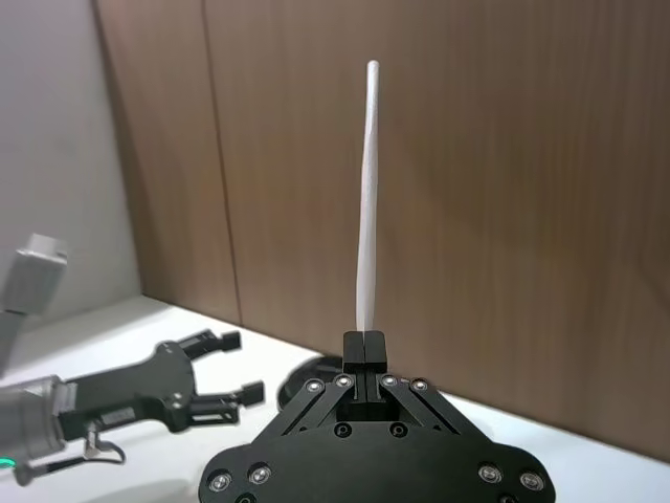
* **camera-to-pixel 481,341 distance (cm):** 46.3
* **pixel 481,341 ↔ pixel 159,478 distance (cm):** 35.8
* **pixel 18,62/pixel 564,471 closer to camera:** pixel 564,471
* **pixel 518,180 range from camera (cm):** 36.5
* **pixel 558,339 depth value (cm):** 40.9
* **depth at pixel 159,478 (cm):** 38.5
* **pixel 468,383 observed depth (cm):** 49.1
